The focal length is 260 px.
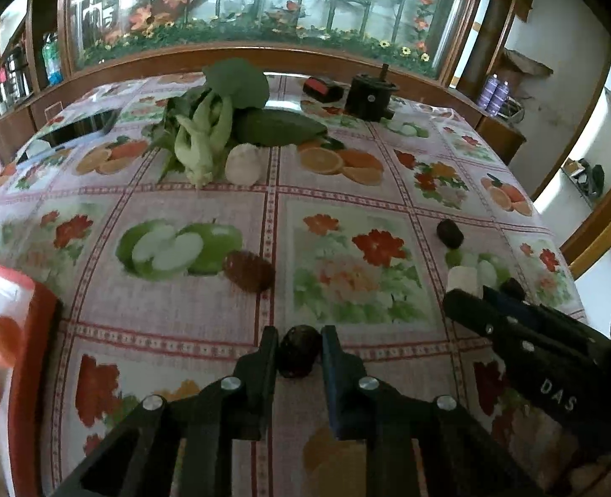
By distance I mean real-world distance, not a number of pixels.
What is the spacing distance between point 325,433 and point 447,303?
0.340 ft

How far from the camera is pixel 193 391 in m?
0.102

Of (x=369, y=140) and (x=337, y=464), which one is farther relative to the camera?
(x=369, y=140)

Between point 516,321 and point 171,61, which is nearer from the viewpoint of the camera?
point 516,321

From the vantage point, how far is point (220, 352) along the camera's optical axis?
0.383ft

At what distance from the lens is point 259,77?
253 millimetres

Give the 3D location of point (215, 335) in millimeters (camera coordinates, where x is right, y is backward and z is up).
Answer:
(-46, -121, -44)

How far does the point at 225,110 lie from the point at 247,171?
7.6 cm

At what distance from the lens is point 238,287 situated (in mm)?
140

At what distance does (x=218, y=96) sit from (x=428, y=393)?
298 millimetres

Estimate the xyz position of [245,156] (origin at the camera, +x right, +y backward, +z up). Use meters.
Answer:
(-0.043, -0.177, 0.067)

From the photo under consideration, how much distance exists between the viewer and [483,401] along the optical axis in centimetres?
11.8

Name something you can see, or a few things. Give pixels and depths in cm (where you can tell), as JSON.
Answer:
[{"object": "red-rimmed tray", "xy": [35, 308]}, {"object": "dark brown date", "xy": [299, 357], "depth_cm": 10.9}, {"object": "white chunk", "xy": [243, 165], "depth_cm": 17.9}]

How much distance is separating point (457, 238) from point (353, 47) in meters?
1.093

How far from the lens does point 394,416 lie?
5.9cm

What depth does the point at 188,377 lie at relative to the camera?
0.346ft

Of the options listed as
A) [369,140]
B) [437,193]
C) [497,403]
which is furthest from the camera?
[369,140]

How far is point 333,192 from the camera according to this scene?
206 millimetres
